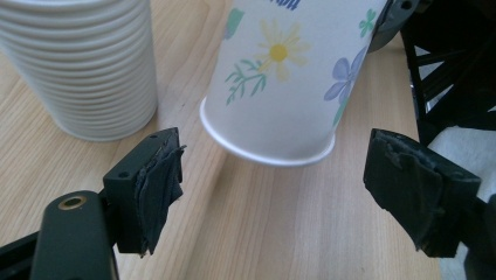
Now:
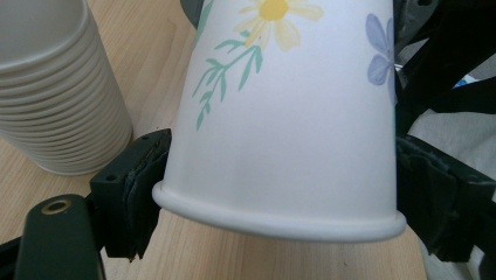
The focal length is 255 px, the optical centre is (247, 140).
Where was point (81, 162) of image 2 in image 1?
[105, 128]
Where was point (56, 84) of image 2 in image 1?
[103, 35]
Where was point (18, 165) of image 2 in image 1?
[38, 122]
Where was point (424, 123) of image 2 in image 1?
[450, 135]
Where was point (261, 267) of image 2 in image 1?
[279, 262]
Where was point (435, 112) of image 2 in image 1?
[463, 127]
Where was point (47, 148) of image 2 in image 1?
[76, 106]
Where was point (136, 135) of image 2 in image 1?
[161, 110]
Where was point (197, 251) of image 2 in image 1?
[214, 236]
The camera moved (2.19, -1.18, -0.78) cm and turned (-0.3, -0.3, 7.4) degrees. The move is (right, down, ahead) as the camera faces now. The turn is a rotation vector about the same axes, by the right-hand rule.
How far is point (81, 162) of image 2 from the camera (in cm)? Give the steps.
Match in image 1: (105, 128)
Lens distortion: small
Corrected for the turn = (105, 128) rotated by (0.3, 0.3, -7.4) degrees = (106, 145)
Shift in x = 106 - 81 = 25 px
Pixels from centre = 106 - 247 = -141 px
Depth = (focal length · move right - pixels from centre · move ahead) / shift = (255 · 2.19 - (-141) · (-0.78)) / 25 = (558.45 - 109.98) / 25 = 448.47 / 25 = 17.9 cm
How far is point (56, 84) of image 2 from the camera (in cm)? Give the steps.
Match in image 1: (103, 35)
Lens distortion: small
Corrected for the turn = (103, 35) rotated by (0.3, 0.3, -7.4) degrees = (92, 53)
Shift in x = 92 - 56 = 36 px
Pixels from centre = 92 - 247 = -155 px
Depth = (focal length · move right - pixels from centre · move ahead) / shift = (255 · 2.19 - (-155) · (-0.78)) / 36 = (558.45 - 120.9) / 36 = 437.55 / 36 = 12.2 cm
